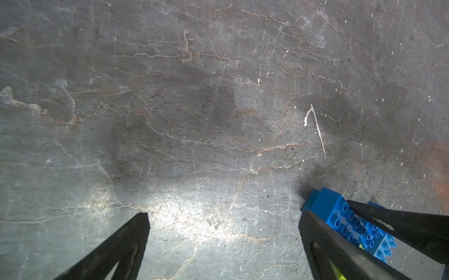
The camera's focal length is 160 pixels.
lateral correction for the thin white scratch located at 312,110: right
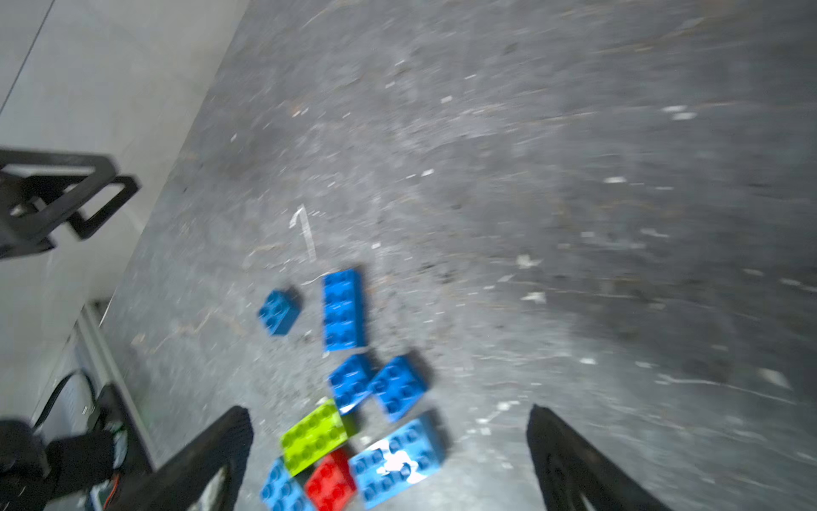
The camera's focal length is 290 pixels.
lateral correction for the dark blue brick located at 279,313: left
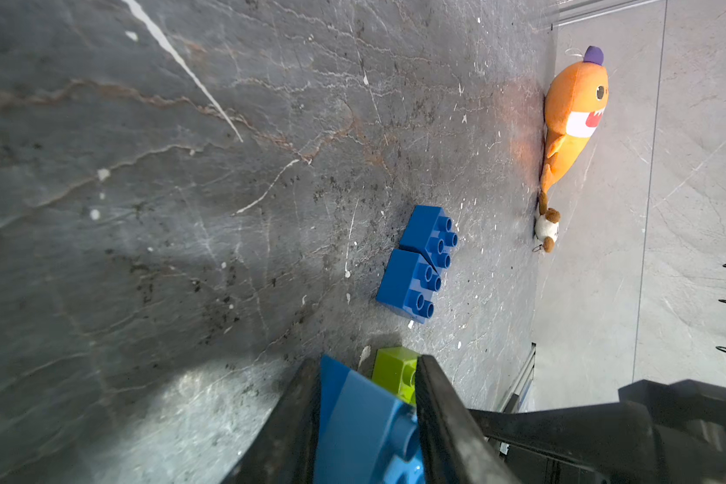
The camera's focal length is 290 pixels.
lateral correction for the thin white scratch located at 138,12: left
